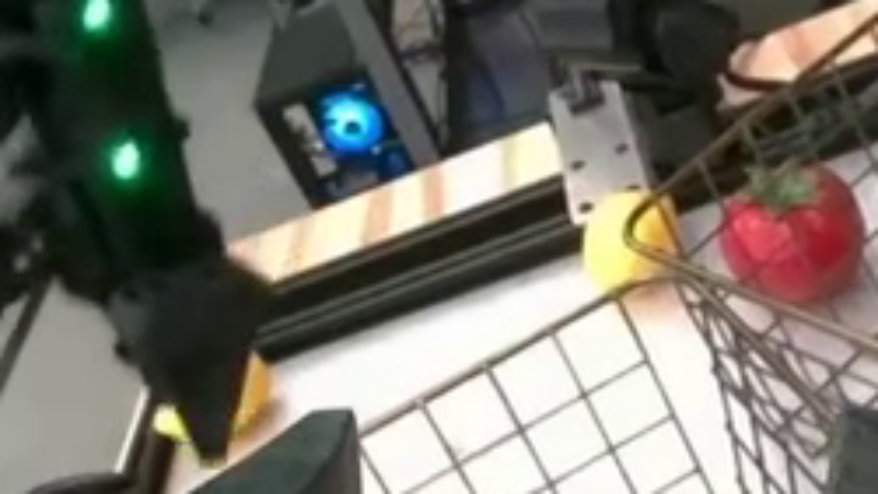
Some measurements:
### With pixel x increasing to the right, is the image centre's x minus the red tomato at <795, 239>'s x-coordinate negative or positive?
negative

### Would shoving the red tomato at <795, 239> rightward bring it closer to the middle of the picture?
no

